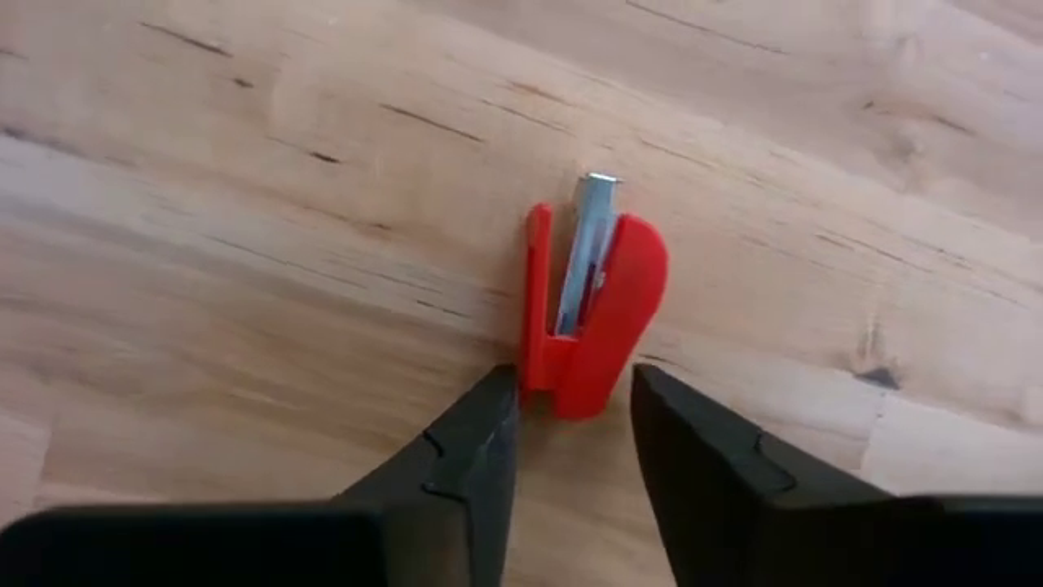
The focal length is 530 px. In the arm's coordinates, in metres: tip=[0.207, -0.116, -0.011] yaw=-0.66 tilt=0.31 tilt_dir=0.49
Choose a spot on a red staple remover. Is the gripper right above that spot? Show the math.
Red staple remover: at (574, 364)
Spot straight below the gripper: (584, 385)
Error right in the picture ≈ -0.003 m
Error up in the picture ≈ 0.005 m
Picture right, in the arm's axes = (cos(yaw), sin(yaw)) = (cos(-0.66), sin(-0.66)) = (0.790, -0.613)
Picture up, in the arm's axes = (-sin(yaw), cos(yaw)) = (0.613, 0.790)
Move = error right × picture right + error up × picture up = -0.003 × (0.790, -0.613) + 0.005 × (0.613, 0.790) = (0.001, 0.006) m
Goal = tip + move = (0.207, -0.116) + (0.001, 0.006) = (0.208, -0.110) m
Distance to move = √(0.001² + 0.006²) = 0.006 m
Lined up (within 0.02 m)? 0.006 < 0.02, so yes
